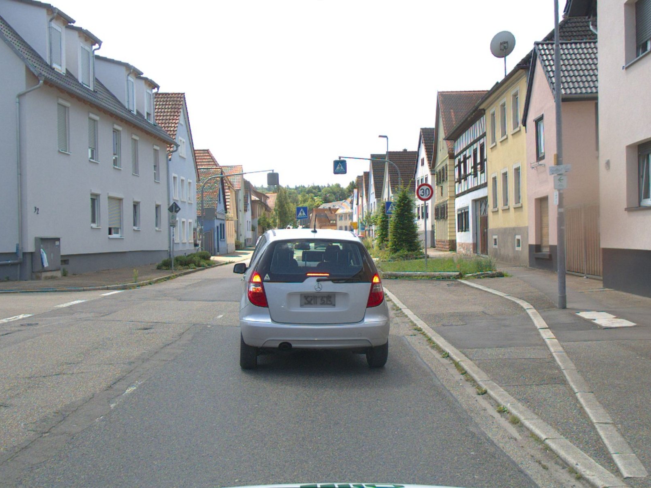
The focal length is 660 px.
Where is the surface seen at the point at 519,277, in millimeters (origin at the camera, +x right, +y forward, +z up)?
(5713, 19396, -941)

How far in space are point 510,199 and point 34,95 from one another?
18.8 meters

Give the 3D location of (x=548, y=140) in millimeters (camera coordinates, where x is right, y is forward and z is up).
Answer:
(7226, 21404, 3215)

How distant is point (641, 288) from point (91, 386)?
10.9 m

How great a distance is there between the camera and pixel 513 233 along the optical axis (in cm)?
2729

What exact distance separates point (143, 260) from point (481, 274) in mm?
18696

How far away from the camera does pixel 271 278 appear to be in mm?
7308

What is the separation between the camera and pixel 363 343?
7.33 metres

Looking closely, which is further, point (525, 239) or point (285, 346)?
point (525, 239)

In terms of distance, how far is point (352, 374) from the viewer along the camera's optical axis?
24.2ft

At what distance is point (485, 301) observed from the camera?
14.2m

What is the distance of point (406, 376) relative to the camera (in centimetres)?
733

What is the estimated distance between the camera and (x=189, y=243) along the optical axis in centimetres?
4330

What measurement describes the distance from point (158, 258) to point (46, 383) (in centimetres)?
2945

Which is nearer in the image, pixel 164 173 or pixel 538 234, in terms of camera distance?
pixel 538 234

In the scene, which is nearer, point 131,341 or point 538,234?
point 131,341

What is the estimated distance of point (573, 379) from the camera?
22.3 ft

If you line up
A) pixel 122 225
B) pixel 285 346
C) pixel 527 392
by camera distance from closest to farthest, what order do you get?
pixel 527 392, pixel 285 346, pixel 122 225

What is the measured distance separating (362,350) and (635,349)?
3.30 metres

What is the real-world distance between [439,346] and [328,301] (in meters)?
2.70

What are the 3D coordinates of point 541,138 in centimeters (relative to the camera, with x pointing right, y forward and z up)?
(747, 2275, 349)

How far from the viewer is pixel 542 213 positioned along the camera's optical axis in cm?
2301

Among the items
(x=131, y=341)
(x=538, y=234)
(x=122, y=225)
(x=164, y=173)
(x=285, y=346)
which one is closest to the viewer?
(x=285, y=346)
